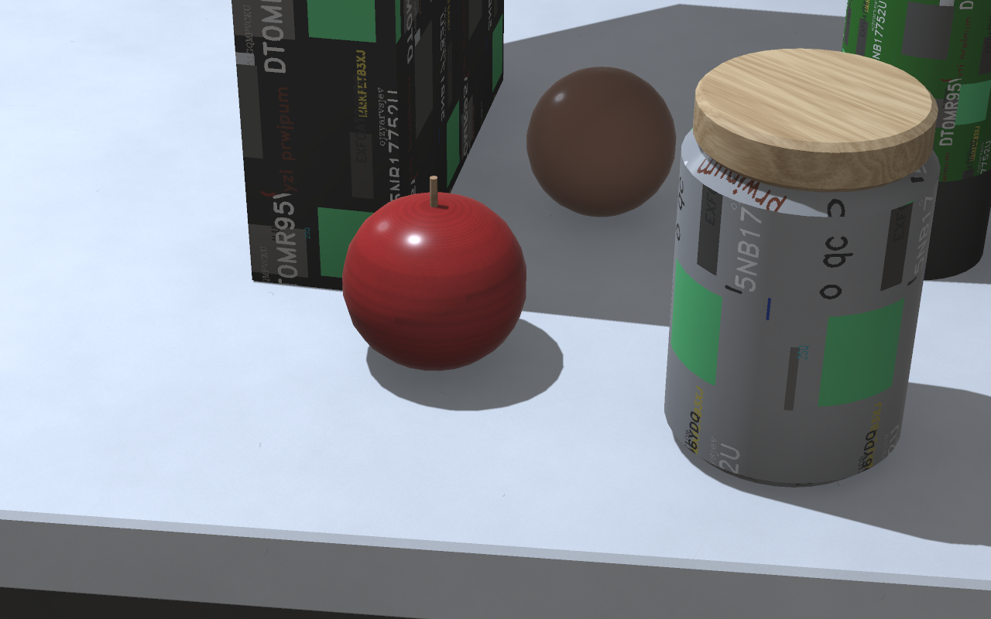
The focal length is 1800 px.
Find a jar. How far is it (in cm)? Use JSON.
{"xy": [799, 264], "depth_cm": 49.8}
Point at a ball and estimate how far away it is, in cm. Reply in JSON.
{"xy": [601, 141], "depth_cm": 65.4}
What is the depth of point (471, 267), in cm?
56.6
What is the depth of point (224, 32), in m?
0.845
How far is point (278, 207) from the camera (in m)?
0.629
